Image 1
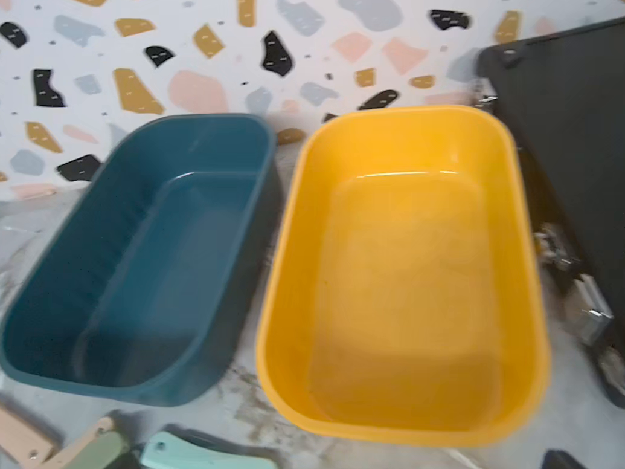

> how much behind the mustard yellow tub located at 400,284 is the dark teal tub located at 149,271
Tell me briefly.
Close to 2.7 inches.
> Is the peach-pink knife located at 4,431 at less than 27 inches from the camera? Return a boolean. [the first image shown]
true
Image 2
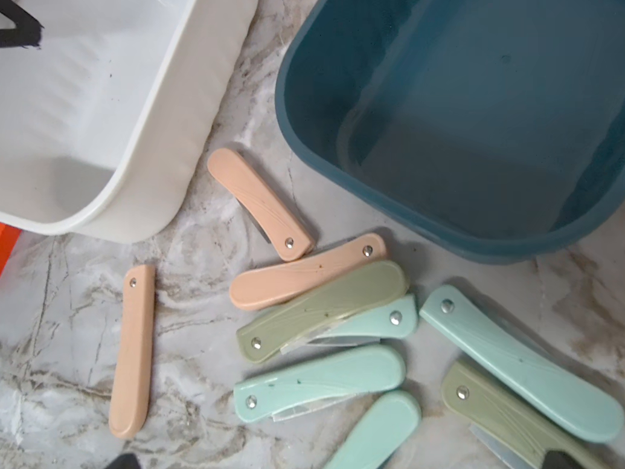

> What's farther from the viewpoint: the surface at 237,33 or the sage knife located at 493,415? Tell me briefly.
The surface at 237,33 is further away.
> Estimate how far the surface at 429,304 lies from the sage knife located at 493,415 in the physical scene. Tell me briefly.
About 2.2 inches apart.
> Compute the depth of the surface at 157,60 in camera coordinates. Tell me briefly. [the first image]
It's roughly 16.1 inches from the lens.
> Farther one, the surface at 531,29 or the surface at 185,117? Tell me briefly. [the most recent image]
The surface at 185,117 is the more distant one.
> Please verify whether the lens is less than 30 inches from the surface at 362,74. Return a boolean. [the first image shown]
true
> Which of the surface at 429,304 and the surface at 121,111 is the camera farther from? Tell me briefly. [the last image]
That would be the surface at 121,111.
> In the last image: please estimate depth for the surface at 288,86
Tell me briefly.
Somewhere near 8.1 inches.
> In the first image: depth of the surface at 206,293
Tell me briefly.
It's 13.8 inches away.
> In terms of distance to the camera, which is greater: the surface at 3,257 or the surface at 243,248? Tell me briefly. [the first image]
The surface at 3,257 sits farther back.
